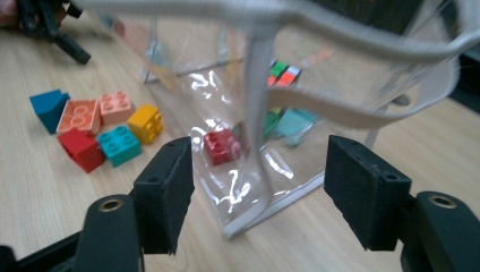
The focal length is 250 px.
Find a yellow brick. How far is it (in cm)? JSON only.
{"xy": [144, 122], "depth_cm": 25.4}
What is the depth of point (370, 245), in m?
0.074
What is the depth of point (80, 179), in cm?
23.8
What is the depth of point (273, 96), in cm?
10.9
